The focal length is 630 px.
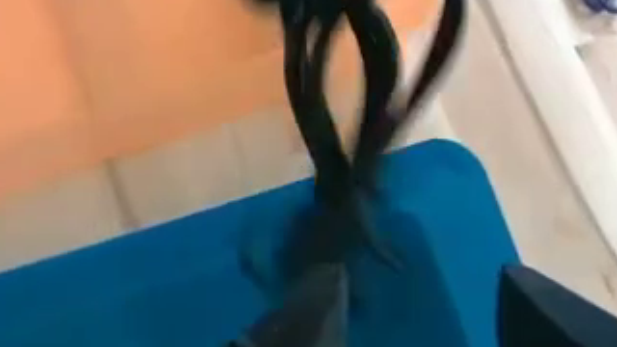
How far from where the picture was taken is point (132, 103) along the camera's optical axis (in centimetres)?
31.2

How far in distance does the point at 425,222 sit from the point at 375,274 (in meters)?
0.04

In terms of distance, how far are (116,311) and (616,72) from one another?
28.9 centimetres

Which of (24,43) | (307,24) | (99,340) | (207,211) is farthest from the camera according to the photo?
(24,43)

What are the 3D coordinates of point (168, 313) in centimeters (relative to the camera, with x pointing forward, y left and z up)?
(28.7, 6.2, -6.3)

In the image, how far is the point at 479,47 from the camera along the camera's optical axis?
1.107 feet

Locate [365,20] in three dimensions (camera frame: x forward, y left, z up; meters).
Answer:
(0.116, -0.011, 0.028)

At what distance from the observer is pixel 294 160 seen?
31.1 cm

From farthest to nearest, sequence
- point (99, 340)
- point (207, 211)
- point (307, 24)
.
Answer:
point (99, 340)
point (207, 211)
point (307, 24)

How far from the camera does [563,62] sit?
0.34 metres

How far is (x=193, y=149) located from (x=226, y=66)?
45 millimetres

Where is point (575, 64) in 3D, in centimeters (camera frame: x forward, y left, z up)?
(33.8, -14.9, 6.1)

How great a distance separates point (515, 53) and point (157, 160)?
0.648 ft

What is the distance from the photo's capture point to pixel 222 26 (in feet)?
1.07

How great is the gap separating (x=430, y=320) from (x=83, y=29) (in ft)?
0.72

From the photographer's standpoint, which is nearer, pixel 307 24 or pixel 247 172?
pixel 307 24

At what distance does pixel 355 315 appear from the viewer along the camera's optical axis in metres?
0.29

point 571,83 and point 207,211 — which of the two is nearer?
point 207,211

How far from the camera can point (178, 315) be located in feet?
0.94

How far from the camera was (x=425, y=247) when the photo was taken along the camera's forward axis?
0.994 ft

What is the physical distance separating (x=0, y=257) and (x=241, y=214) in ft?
0.38

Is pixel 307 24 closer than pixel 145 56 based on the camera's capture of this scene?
Yes

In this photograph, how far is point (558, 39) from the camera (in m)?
0.34
